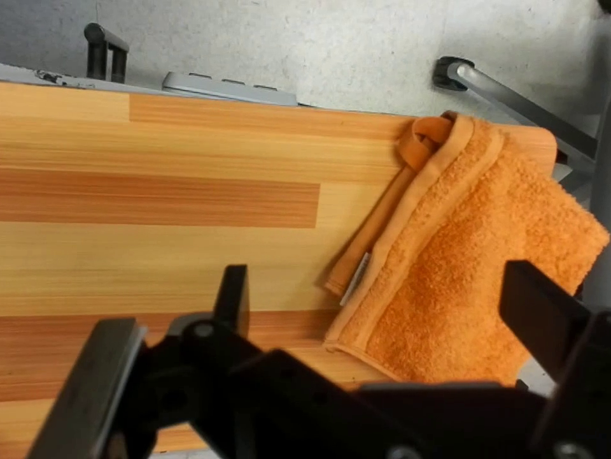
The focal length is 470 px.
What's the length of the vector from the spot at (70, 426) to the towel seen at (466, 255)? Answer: 28.4 centimeters
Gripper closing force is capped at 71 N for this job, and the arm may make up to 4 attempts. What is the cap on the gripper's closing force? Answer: The closing force is capped at 71 N.
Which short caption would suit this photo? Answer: A robot gripper hovers above an orange towel on a striped wooden tabletop.
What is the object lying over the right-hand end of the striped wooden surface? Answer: It is an orange towel with a hanging loop.
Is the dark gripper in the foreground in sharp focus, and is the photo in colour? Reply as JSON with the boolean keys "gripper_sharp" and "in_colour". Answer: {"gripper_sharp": false, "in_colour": true}
